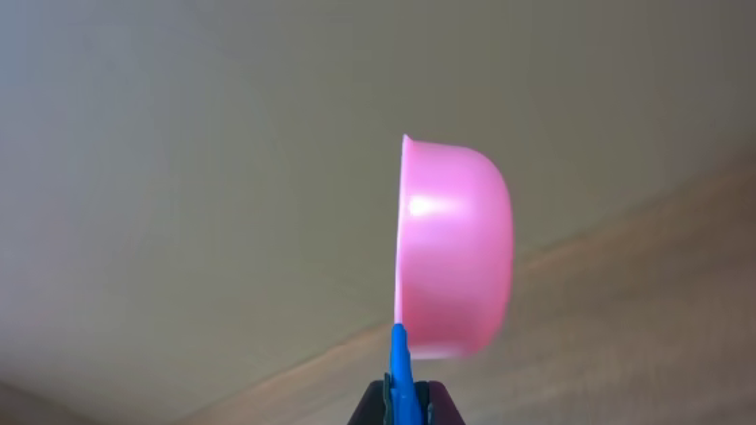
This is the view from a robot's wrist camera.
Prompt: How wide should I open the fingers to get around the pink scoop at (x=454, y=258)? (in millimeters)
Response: 31

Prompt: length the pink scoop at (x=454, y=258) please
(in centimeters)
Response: 6.2

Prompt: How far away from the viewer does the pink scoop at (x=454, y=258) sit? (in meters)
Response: 0.115

